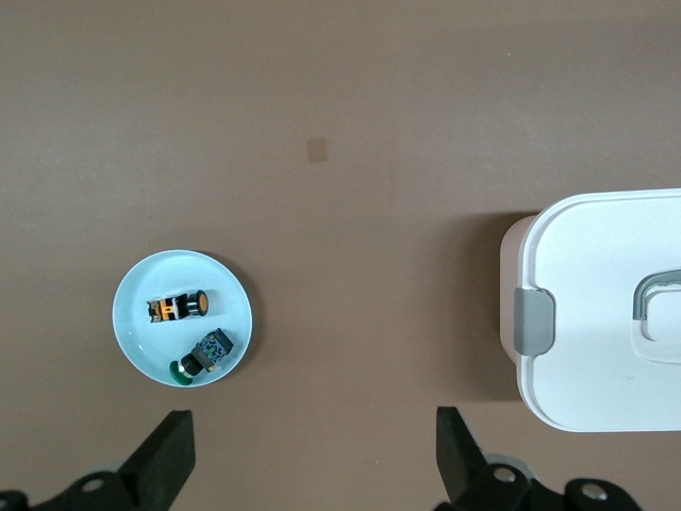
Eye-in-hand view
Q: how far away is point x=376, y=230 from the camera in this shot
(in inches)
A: 21.2 in
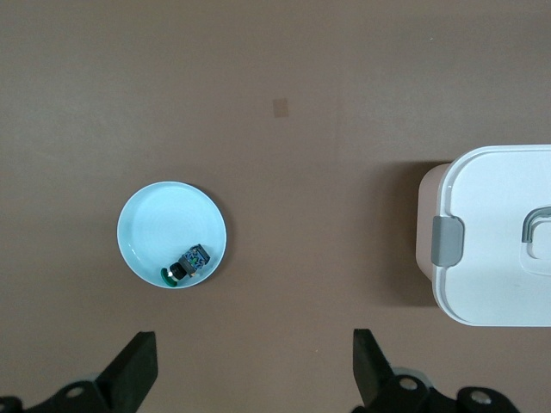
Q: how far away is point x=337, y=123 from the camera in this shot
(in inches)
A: 21.8 in
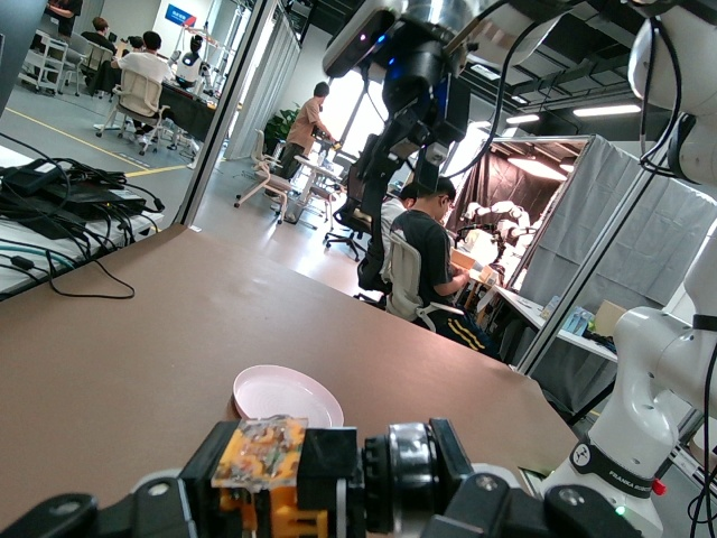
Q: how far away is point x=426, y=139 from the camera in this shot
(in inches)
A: 18.5 in
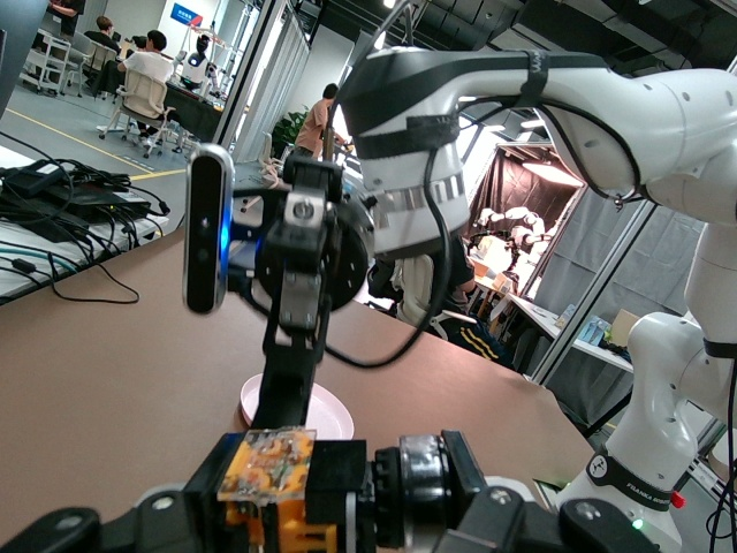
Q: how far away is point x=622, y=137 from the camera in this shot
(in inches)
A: 15.7 in
